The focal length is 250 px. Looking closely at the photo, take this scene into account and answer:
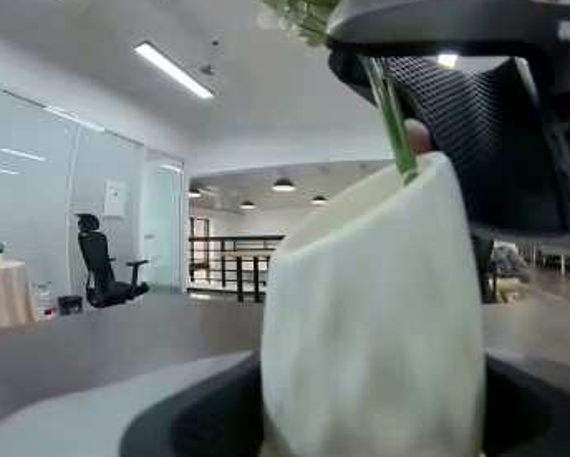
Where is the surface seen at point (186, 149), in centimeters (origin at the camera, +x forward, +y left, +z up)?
(457.7, 184.1, 140.9)

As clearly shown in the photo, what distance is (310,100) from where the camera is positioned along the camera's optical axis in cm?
391.3

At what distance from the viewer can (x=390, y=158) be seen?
3.381 metres

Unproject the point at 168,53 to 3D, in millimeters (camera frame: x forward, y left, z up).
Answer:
(3238, 1825, 2458)

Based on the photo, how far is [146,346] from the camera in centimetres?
42.1

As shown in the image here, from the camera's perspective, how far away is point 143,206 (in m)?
3.888

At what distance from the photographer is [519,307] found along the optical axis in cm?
40.4

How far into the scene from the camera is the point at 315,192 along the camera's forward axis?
5094 millimetres

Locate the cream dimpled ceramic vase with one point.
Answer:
(367, 370)

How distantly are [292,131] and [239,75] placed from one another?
54.12 inches

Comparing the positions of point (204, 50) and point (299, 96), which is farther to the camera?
point (299, 96)

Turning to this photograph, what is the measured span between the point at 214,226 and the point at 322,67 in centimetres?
416.3

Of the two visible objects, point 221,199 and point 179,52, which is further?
point 221,199

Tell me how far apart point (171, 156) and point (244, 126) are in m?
1.342

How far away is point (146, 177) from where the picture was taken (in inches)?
153.36

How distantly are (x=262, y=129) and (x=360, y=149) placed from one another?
5.636 feet

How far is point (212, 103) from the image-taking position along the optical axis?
464.5cm

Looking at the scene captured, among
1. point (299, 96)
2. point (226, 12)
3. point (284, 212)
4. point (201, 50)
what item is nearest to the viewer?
point (226, 12)
